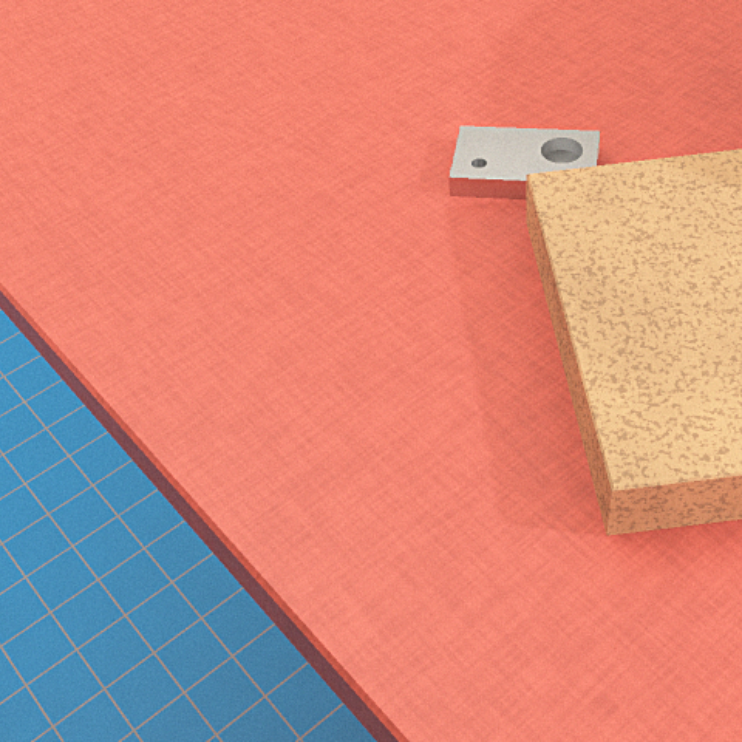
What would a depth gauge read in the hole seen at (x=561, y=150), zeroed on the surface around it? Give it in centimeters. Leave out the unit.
0.7
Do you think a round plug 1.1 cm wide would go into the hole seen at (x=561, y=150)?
yes
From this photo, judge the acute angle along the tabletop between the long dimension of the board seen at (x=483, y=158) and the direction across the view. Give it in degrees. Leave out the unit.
11
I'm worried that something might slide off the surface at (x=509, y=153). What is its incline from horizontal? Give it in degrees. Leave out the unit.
0
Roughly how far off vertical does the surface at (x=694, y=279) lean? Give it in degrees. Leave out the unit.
90
